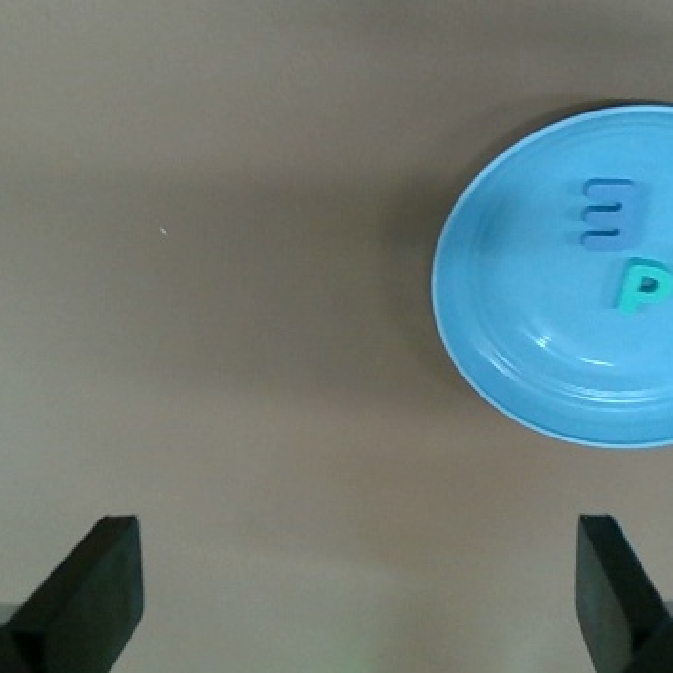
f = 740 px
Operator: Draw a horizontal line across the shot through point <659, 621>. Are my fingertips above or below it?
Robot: above
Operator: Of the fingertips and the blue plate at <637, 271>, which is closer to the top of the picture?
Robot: the blue plate at <637, 271>
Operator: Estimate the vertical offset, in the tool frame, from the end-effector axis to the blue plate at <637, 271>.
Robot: up: 1.3 inches
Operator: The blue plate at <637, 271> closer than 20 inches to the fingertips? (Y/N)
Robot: Y
